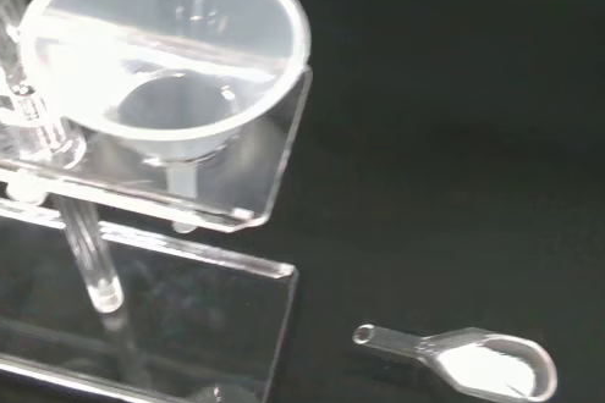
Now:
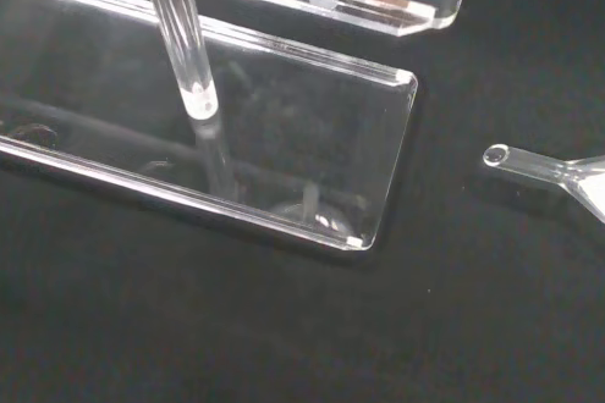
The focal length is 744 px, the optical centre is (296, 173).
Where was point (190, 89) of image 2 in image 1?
[96, 286]
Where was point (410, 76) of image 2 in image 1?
[291, 268]
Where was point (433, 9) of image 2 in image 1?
[251, 212]
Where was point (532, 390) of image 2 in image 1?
out of view
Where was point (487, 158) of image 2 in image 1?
[357, 336]
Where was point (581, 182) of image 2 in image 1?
[437, 356]
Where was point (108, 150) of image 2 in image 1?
[22, 345]
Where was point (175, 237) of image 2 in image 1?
out of view
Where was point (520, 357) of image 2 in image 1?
out of view
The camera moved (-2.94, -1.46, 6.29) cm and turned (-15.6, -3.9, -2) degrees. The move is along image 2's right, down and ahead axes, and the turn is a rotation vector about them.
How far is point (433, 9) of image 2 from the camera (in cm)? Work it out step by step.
Match in image 1: (251, 212)
Lens distortion: small
Corrected for the turn = (251, 212) rotated by (15.6, 3.9, 2) degrees = (304, 6)
Shift in x = 304 - 433 = -129 px
Pixels from centre = 304 - 296 = 8 px
Depth = (focal length * move right - pixels from centre * move ahead) / shift = (744 * (-2.94) - 8 * 6.29) / (-129) = (-2187.36 - 50.32) / (-129) = -2237.68 / (-129) = 17.3 cm
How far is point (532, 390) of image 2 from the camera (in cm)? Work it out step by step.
Match in image 1: out of view, so can't triangulate
Estimated depth: about 32.6 cm
